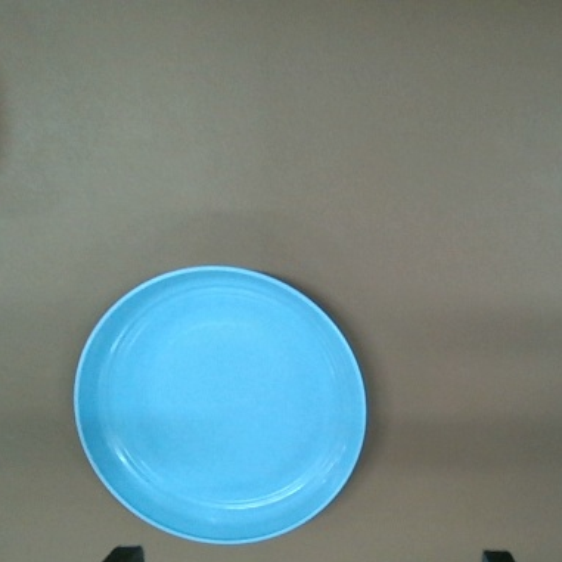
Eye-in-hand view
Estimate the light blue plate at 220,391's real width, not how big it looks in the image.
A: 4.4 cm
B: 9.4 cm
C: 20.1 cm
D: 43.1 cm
C
